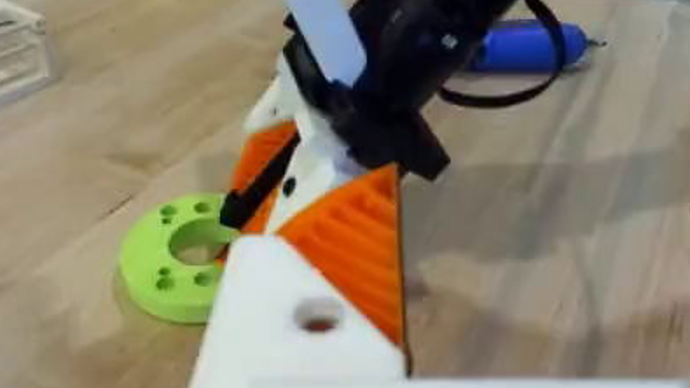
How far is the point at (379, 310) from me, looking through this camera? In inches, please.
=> Approx. 5.5 in
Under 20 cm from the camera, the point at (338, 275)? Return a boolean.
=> True
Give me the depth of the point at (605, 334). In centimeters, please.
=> Approx. 35.0 cm
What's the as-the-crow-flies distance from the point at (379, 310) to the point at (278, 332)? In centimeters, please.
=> Approx. 2.3 cm
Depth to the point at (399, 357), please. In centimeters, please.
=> Approx. 12.5 cm
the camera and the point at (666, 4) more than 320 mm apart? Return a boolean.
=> True
